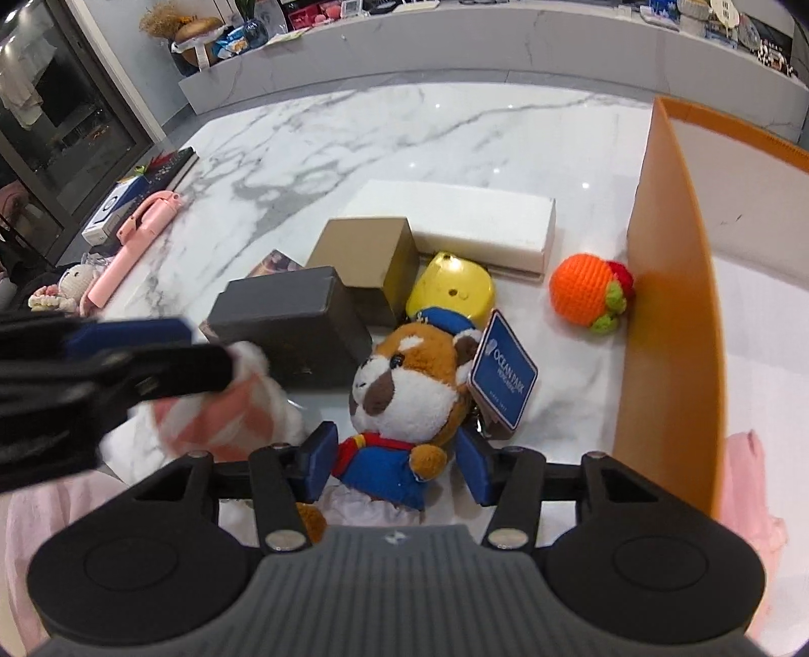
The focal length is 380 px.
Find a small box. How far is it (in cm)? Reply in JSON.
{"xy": [372, 251], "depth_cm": 22.4}
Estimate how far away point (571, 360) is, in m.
0.211
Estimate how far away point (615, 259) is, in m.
0.239
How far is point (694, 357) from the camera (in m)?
0.098
